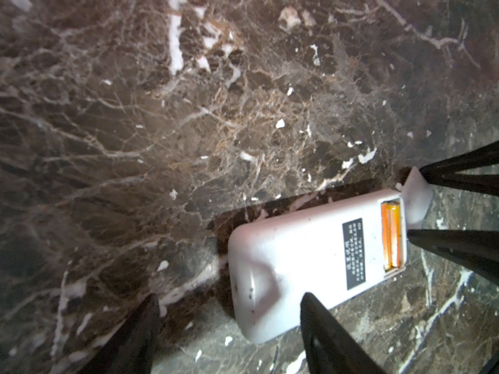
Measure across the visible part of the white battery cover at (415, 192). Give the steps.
True span ≈ 4.0 cm
Opposite edges: (410, 170), (423, 220)
Span in the image = √((423 − 410)² + (220 − 170)²) = 52 px
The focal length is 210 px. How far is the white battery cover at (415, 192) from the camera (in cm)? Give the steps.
Depth = focal length × true span ÷ span in the image = 210 × 4.0 ÷ 52 = 16.2 cm
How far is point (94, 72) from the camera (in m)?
0.087
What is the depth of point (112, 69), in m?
0.090
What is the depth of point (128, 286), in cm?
9.3
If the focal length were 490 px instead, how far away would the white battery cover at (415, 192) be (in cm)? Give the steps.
Depth = focal length × true span ÷ span in the image = 490 × 4.0 ÷ 52 = 37.7 cm
